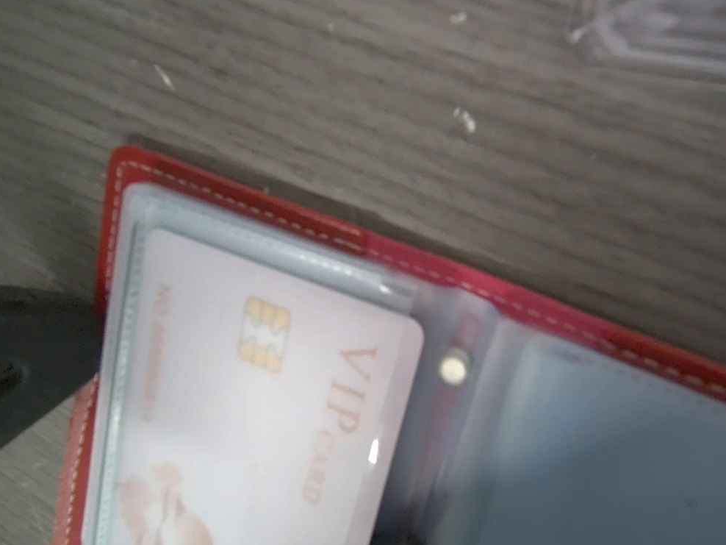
- What distance is the surface at (x=708, y=290) from the camera at?
Options: 16 centimeters | 74 centimeters | 7 centimeters | 34 centimeters
- 7 centimeters
- Say how far the surface at (x=289, y=504) is from the surface at (x=724, y=50).
Options: 10 centimeters | 18 centimeters | 6 centimeters
- 10 centimeters
- Which is nearer to the camera, would you say: the surface at (x=724, y=50) or the surface at (x=344, y=182)?
Options: the surface at (x=344, y=182) | the surface at (x=724, y=50)
- the surface at (x=724, y=50)
- Quick one: depth of the surface at (x=392, y=403)?
Options: 9 centimeters | 4 centimeters | 6 centimeters | 3 centimeters
- 9 centimeters
- Check whether the distance from the camera to the surface at (x=289, y=504) exceeds 20 centimeters.
Options: No | Yes
- No
- Tell me the distance from the viewpoint to the surface at (x=50, y=322).
Options: 3 centimeters | 10 centimeters | 7 centimeters | 5 centimeters
- 10 centimeters
- Give the depth of the surface at (x=321, y=122) relative to the camera.
Options: 9 centimeters | 20 centimeters
- 9 centimeters
- Please estimate how far the surface at (x=321, y=122) lies from the surface at (x=708, y=290).
Options: 20 centimeters | 7 centimeters | 10 centimeters | 14 centimeters
- 7 centimeters
